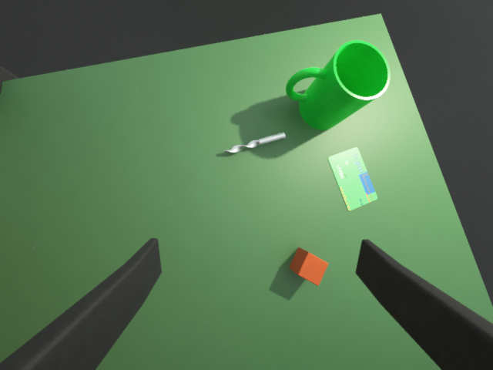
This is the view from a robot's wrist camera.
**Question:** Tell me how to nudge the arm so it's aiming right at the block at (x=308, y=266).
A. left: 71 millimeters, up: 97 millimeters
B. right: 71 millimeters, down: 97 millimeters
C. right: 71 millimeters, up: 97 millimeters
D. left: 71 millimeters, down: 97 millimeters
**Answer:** B

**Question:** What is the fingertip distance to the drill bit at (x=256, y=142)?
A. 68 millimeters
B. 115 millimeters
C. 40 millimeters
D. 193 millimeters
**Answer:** D

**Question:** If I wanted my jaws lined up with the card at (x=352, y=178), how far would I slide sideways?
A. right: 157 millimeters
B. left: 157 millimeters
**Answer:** A

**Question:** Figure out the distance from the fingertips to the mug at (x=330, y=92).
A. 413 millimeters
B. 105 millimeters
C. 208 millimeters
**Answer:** C

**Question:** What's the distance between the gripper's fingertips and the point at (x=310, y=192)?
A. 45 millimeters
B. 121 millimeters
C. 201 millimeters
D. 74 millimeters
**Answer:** C

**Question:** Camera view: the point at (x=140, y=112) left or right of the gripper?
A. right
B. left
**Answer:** B

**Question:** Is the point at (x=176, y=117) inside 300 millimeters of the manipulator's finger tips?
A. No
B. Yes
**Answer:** B

